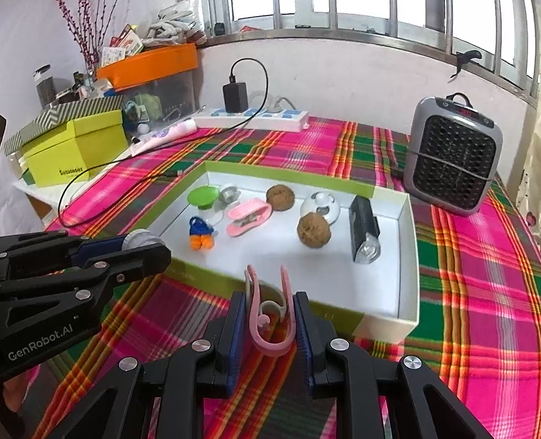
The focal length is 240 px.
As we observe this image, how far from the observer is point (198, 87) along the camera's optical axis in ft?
2.054

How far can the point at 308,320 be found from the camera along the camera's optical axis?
0.090m

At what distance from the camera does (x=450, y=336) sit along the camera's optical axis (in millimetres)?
135

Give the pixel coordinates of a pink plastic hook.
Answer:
(268,316)

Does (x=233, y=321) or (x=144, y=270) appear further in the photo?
(x=144, y=270)

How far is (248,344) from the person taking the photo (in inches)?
5.89

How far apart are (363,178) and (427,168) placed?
89 millimetres

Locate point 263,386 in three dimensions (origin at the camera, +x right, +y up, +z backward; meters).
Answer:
(-0.004, -0.106, -0.127)

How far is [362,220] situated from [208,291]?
5.55 inches

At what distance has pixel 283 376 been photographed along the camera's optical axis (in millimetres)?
132

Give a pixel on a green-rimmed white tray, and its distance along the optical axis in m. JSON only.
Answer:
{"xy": [406, 258], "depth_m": 0.178}

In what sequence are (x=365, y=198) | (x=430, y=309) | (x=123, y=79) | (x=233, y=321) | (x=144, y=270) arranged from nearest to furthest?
(x=233, y=321), (x=144, y=270), (x=430, y=309), (x=365, y=198), (x=123, y=79)

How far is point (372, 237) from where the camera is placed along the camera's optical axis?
184mm

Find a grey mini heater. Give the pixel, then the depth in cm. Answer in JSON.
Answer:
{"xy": [453, 157], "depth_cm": 20.7}

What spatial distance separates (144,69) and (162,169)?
11.74 inches

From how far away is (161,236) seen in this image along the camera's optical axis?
0.236m

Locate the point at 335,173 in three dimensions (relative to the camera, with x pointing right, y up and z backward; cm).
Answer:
(8.7, 6.2, -31.2)

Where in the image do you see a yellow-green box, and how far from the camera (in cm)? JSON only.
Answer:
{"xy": [76, 147], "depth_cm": 32.7}

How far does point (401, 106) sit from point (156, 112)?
593mm

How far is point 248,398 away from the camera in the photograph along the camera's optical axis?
4.77 inches

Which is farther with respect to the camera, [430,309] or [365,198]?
[365,198]

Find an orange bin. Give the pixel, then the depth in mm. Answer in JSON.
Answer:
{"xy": [146, 67], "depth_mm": 420}
